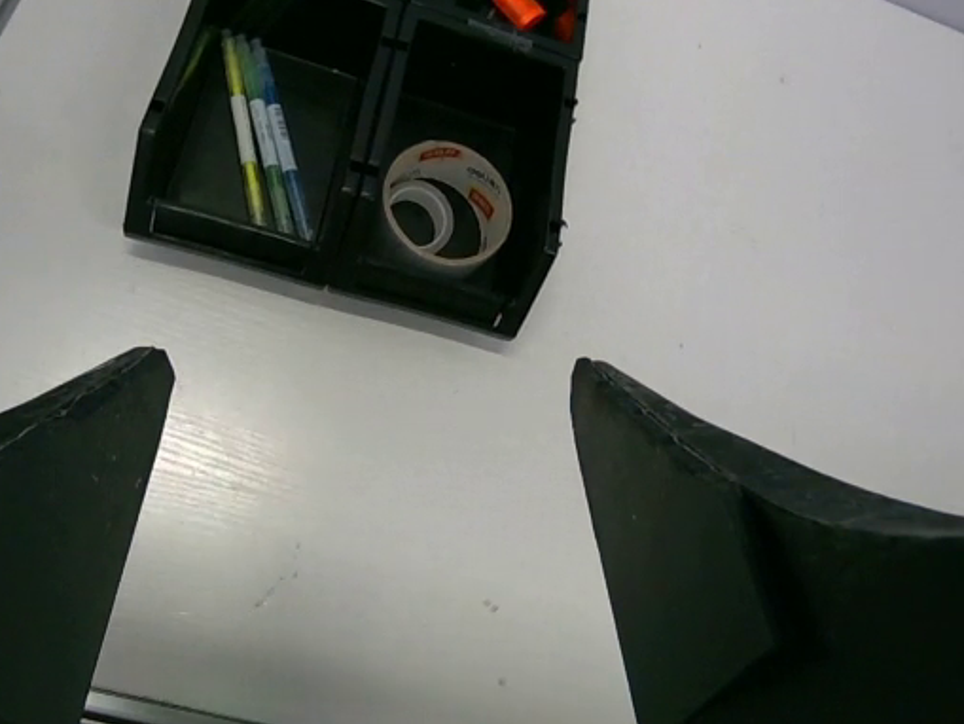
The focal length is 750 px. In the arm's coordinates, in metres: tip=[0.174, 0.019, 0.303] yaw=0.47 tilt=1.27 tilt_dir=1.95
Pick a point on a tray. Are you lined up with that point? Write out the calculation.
Tray: pixel (245, 237)
Going straight down, the gripper lands at: (250, 502)
Offset right in the image ≈ -0.017 m
Offset up in the image ≈ 0.142 m
Image right, in the arm's axes = (cos(yaw), sin(yaw)) = (cos(0.47), sin(0.47)) = (0.892, 0.453)
Image up, in the arm's axes = (-sin(yaw), cos(yaw)) = (-0.453, 0.892)
Move = offset right × image right + offset up × image up = -0.017 × (0.892, 0.453) + 0.142 × (-0.453, 0.892) = (-0.079, 0.119) m
New position = tip + move = (0.174, 0.019) + (-0.079, 0.119) = (0.095, 0.138) m
Distance to move = √((-0.079)² + 0.119²) = 0.143 m
Lined up (within 0.02 m)? 0.143 ≥ 0.02, so no
